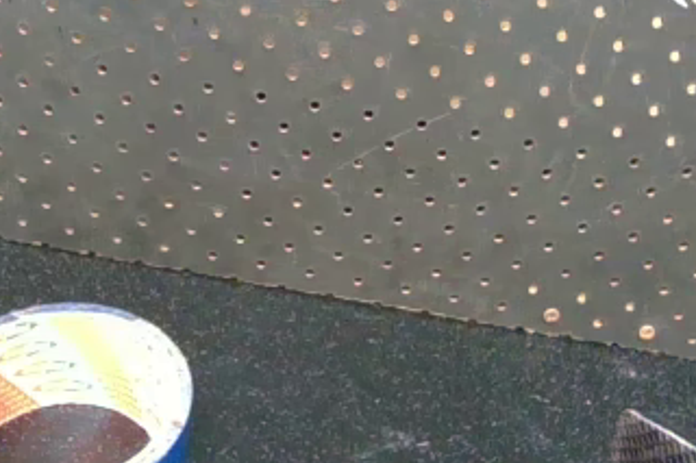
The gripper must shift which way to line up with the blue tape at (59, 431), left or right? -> left
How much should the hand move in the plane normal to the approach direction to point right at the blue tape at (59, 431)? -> 9.1 cm left; 13.9 cm down
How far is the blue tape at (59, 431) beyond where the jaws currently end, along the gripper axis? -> 13.2 cm
